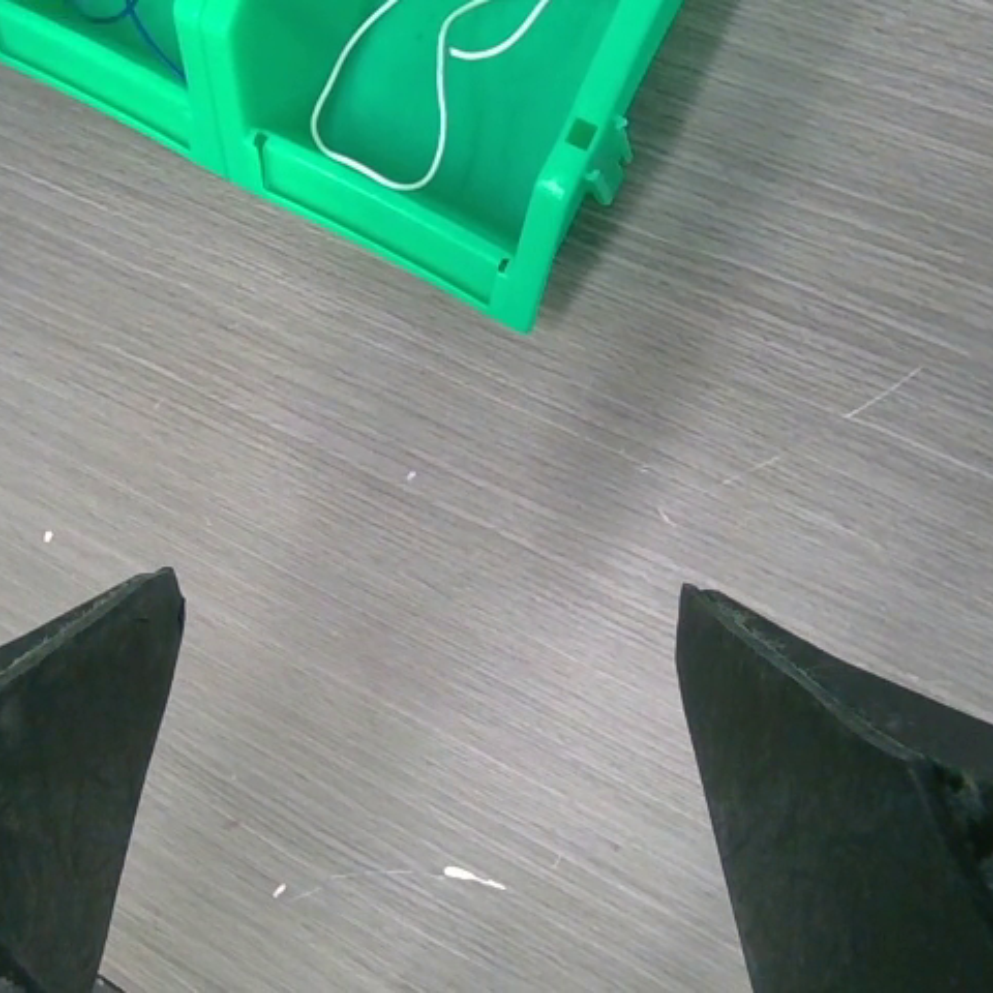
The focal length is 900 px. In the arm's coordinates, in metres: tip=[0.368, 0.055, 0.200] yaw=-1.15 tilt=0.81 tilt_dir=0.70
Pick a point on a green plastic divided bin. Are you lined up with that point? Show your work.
Green plastic divided bin: at (483, 232)
Going straight down, the gripper lands at: (575, 493)
Gap right in the image ≈ -0.026 m
Gap up in the image ≈ 0.087 m
Image right, in the arm's axes = (cos(yaw), sin(yaw)) = (cos(-1.15), sin(-1.15)) = (0.408, -0.913)
Image up, in the arm's axes = (-sin(yaw), cos(yaw)) = (0.913, 0.408)
Move = gap right * image right + gap up * image up = -0.026 * (0.408, -0.913) + 0.087 * (0.913, 0.408) = (0.069, 0.059) m
New position = tip + move = (0.368, 0.055) + (0.069, 0.059) = (0.437, 0.114) m
Length of the move = sqrt(0.069^2 + 0.059^2) = 0.091 m
Lined up (within 0.02 m)? 0.091 >= 0.02, so no
